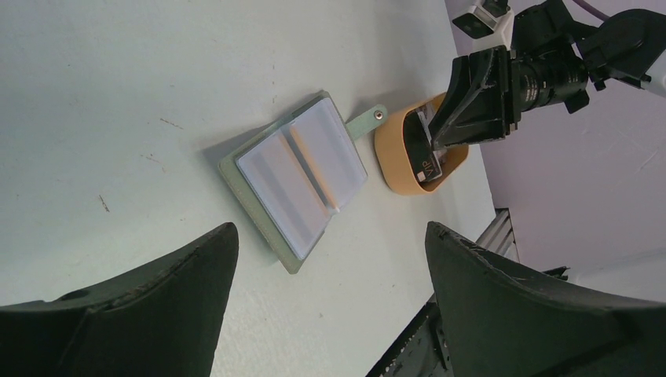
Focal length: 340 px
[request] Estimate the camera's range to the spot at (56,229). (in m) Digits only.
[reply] 0.177
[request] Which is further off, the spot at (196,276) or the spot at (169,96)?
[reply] spot at (169,96)
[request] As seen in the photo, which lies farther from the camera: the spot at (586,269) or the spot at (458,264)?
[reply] spot at (586,269)
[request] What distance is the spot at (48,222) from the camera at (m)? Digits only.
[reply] 0.176
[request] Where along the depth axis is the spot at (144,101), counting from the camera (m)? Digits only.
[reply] 0.218
